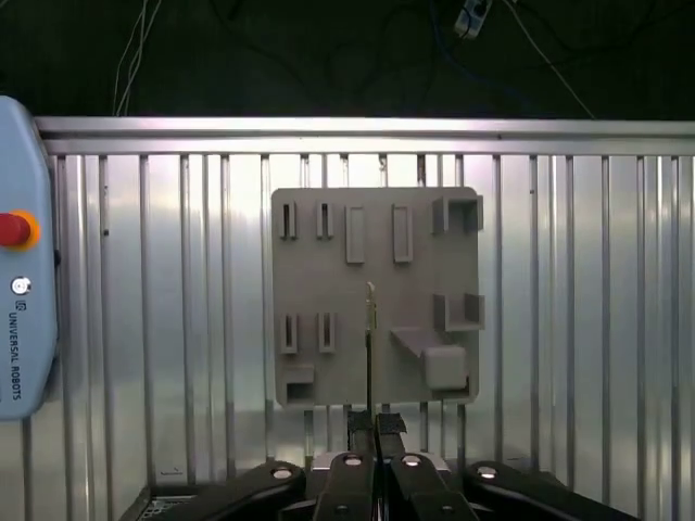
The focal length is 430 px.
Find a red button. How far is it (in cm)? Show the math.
Position in the image: (15, 230)
Opposite edges: (15, 215), (15, 245)
Size in the image = 245 - 215 = 30 px
True size ~ 2.6 cm
Depth = focal length * true size / size in the image = 430 * 2.6 / 30 = 37.3 cm
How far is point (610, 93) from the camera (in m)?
1.318
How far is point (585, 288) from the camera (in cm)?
45.4
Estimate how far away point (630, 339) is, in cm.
45.8
